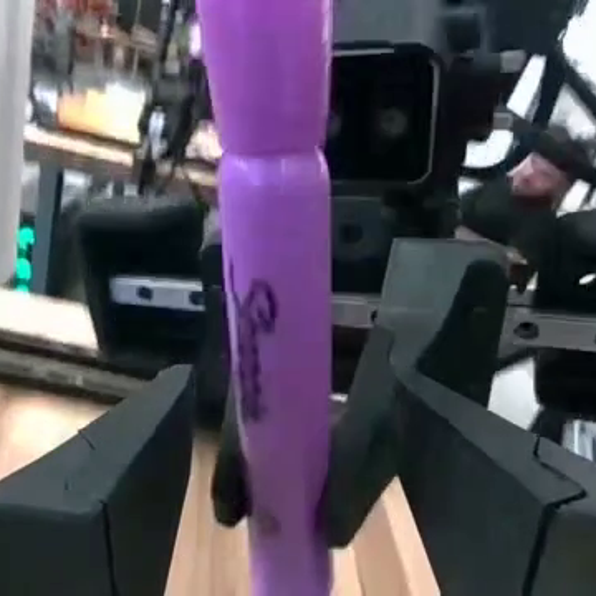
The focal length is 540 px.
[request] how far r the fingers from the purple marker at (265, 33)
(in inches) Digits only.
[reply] 2.6
